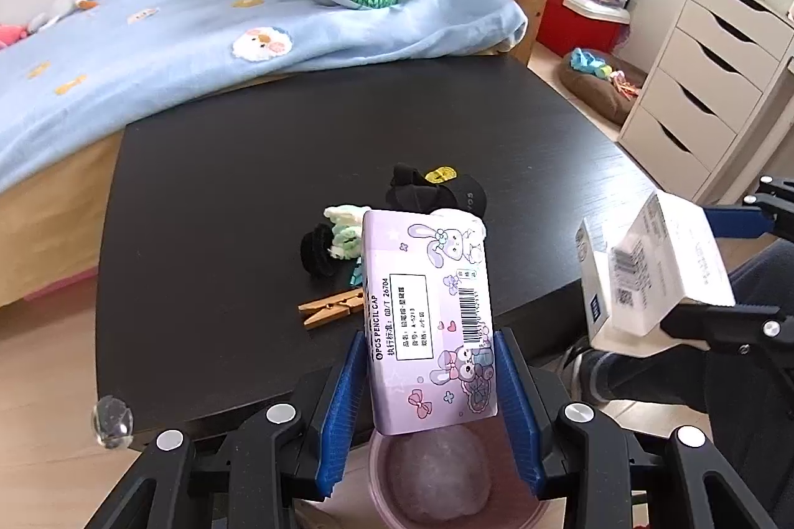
What's the span of the pink pencil-cap box at (x=431, y=317) along its longest direction? Answer in mm. Roughly is fine. Format: JSON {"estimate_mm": 63}
Quick one: the pink bin at (x=456, y=498) or the pink pencil-cap box at (x=431, y=317), which is farther out from the camera? Format: JSON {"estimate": "pink bin"}
